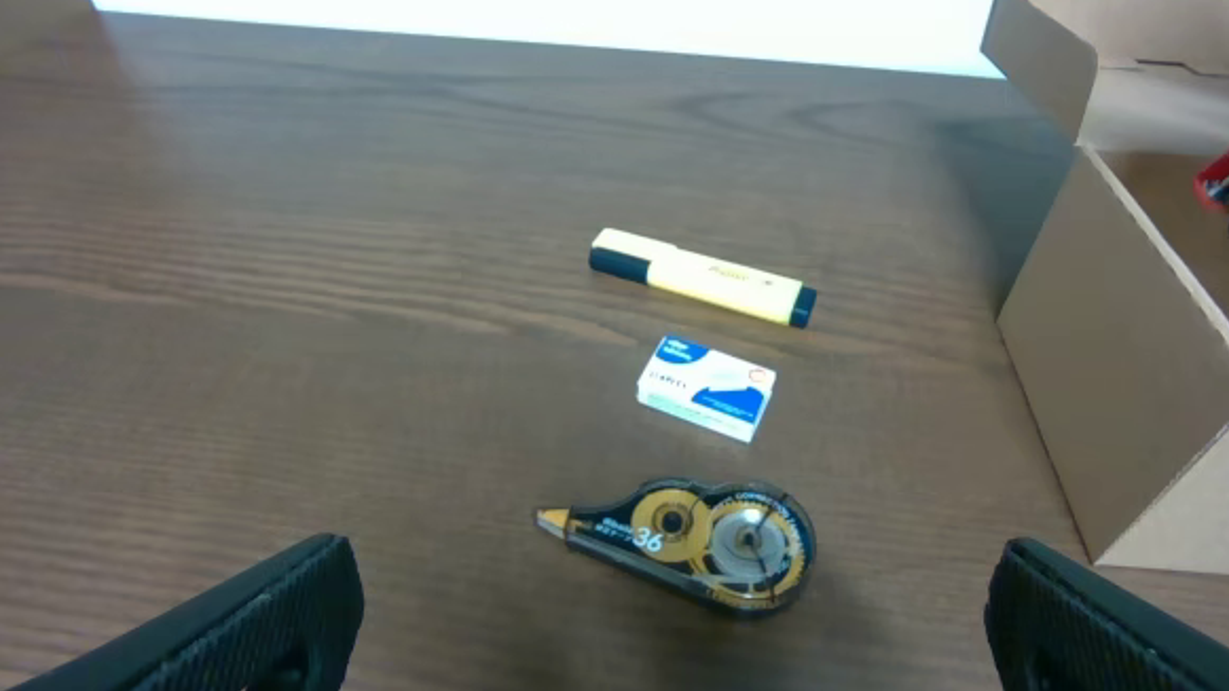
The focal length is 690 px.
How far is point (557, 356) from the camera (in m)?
0.32
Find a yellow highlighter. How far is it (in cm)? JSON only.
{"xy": [629, 256], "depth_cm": 35.0}
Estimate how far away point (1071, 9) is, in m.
0.37
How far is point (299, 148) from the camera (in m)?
0.44
